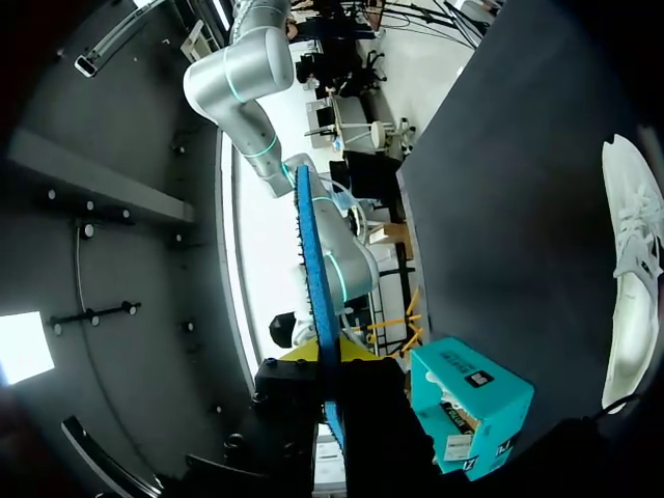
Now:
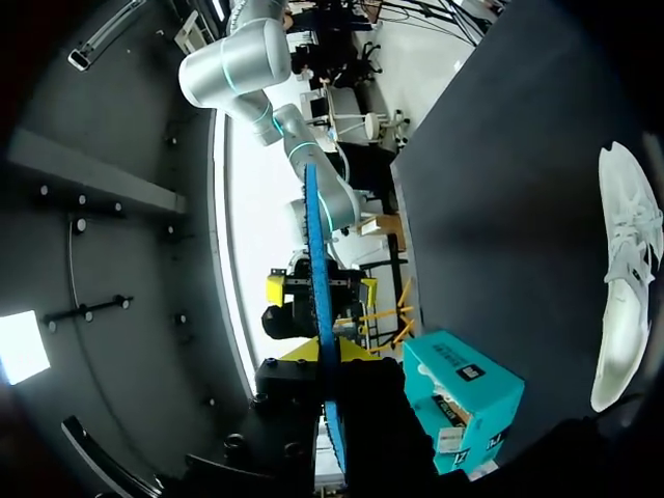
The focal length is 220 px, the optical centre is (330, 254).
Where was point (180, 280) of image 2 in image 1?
[188, 289]
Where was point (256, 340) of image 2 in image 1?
[264, 350]
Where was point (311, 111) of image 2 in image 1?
[318, 120]
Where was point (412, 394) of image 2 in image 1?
[419, 402]
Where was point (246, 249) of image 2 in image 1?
[254, 258]
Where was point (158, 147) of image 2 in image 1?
[165, 156]
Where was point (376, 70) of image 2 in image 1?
[380, 78]
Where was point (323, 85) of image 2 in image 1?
[328, 94]
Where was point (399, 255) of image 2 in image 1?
[407, 264]
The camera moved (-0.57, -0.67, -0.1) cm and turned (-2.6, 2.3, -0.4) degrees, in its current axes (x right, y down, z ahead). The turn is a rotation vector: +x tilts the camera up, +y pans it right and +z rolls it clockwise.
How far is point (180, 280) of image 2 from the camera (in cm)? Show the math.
Same point in image 1: (188, 289)
Lens distortion: too large to triangulate
Estimated depth ≈ 274.0 cm
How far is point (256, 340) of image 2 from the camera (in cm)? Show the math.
Same point in image 1: (264, 350)
Lens distortion: too large to triangulate
Estimated depth ≈ 318.3 cm
